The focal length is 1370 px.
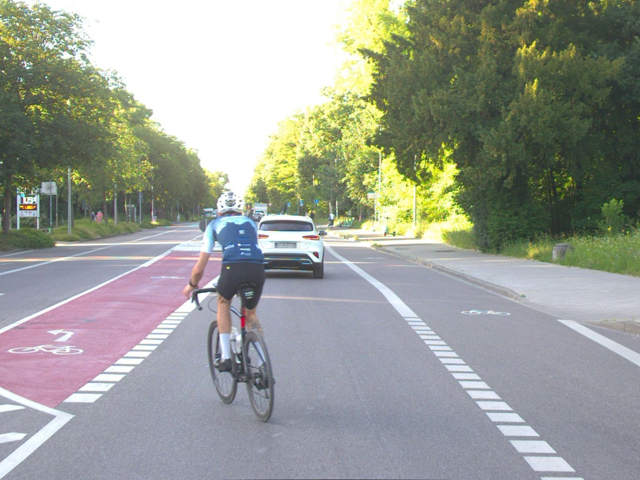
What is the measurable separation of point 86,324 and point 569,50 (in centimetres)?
3219

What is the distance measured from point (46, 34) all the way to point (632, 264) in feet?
115

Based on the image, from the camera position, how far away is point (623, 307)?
23310 mm

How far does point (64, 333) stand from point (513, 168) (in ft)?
94.9

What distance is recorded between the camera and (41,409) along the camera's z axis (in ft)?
34.9

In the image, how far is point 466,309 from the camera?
22690mm

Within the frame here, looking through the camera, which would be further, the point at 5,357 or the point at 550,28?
the point at 550,28

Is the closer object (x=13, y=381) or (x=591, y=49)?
(x=13, y=381)

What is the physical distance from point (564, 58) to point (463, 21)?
14.3 ft

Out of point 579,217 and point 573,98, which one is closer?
point 573,98

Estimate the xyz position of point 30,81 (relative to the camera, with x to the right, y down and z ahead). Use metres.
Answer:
(-12.75, -6.92, 60.35)

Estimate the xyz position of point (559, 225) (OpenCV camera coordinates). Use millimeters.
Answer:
(8306, -485, 47584)

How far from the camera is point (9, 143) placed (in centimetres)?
5881

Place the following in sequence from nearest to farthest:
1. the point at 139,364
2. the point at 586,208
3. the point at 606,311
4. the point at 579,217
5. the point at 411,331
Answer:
the point at 139,364 < the point at 411,331 < the point at 606,311 < the point at 586,208 < the point at 579,217

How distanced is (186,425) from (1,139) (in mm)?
50431

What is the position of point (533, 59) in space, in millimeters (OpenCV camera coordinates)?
(6864, -5779, 43961)

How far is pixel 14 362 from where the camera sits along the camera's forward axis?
13.7 m

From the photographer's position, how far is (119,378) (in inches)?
500

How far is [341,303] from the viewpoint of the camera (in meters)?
23.3

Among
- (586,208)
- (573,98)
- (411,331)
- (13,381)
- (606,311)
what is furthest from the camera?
(586,208)

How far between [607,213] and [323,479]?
134 feet

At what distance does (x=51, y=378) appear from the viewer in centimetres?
1253

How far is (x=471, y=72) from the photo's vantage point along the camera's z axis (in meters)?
44.6
